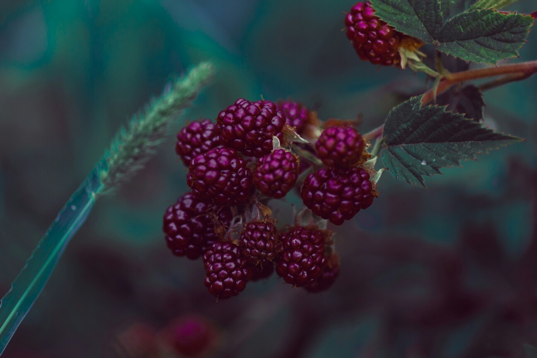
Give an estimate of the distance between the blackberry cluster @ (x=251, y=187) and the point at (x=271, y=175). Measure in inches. ~0.7 in
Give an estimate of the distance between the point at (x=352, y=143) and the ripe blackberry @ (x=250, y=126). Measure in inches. ~1.2 in
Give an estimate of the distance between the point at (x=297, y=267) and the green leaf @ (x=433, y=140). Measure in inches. ~2.1 in
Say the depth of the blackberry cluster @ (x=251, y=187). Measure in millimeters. ~177 mm
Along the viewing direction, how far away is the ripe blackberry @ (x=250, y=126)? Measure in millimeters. ~170 mm
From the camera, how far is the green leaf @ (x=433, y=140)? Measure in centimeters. ~17.6 cm
